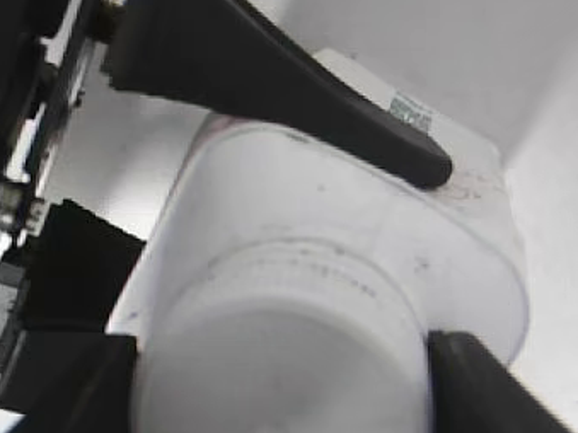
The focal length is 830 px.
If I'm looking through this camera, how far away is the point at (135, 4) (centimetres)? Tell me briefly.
From the lens, the point at (135, 4) is about 13.5 cm away.
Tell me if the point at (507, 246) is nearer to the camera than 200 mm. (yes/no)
yes
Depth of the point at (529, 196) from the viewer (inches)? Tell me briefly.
From the viewpoint of this photo, the point at (529, 196) is 8.3 in away.
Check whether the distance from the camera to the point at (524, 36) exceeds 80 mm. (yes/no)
yes
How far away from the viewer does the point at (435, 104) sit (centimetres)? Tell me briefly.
The camera is separated from the point at (435, 104) by 20.8 cm.
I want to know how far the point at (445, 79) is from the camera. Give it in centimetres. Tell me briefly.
Along the camera's viewing axis, the point at (445, 79) is 20.5 cm out.
